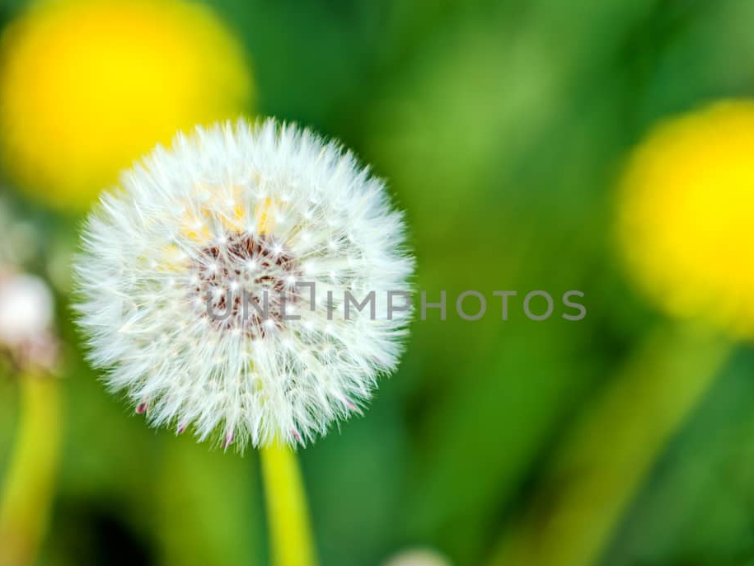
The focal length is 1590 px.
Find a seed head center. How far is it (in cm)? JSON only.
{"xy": [245, 283], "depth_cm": 20.6}
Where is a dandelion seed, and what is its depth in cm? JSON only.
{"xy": [243, 283], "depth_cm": 20.6}
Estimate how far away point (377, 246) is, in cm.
21.2
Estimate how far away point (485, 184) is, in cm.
37.7
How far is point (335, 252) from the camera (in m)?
0.211
